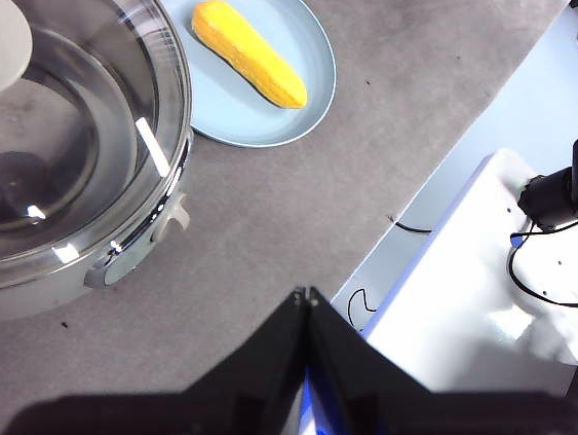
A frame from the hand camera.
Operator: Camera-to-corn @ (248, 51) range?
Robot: 0.438 meters
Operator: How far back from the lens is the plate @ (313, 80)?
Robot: 0.489 meters
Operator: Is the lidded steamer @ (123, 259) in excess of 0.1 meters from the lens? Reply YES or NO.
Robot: YES
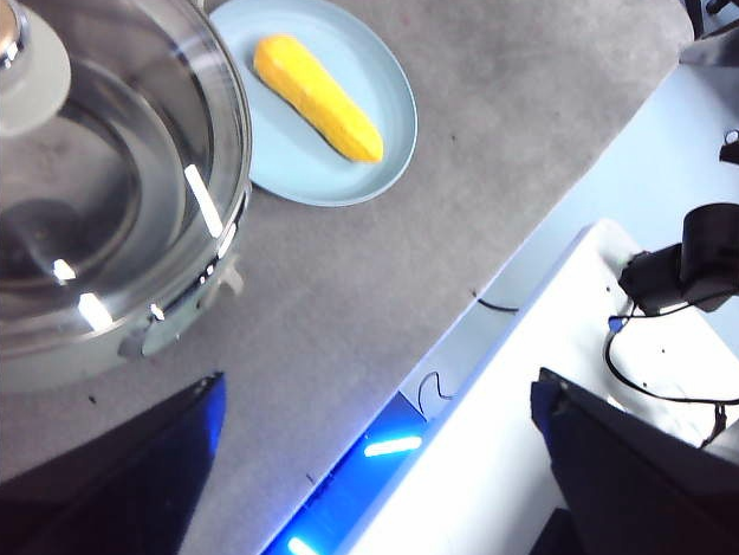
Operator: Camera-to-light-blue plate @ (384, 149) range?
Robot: 0.485 meters
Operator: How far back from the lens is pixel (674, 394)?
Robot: 0.548 meters
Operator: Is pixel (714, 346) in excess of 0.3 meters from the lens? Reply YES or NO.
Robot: YES
